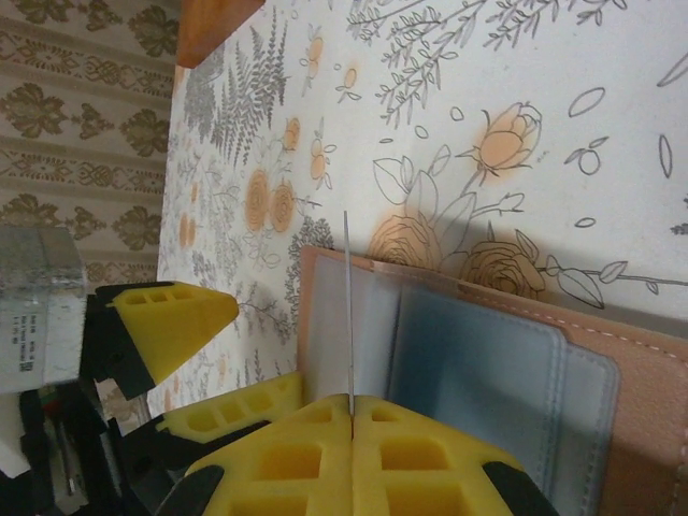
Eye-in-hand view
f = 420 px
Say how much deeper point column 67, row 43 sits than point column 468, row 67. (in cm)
about 41.8 cm
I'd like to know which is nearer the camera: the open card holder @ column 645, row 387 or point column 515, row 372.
the open card holder @ column 645, row 387
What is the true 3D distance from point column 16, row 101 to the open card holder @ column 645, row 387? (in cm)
about 69.1 cm
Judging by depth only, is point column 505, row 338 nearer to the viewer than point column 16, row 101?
yes
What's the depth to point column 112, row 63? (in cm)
about 57.2 cm
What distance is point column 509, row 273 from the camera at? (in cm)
about 10.9 cm
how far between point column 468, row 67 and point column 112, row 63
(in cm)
about 61.1 cm
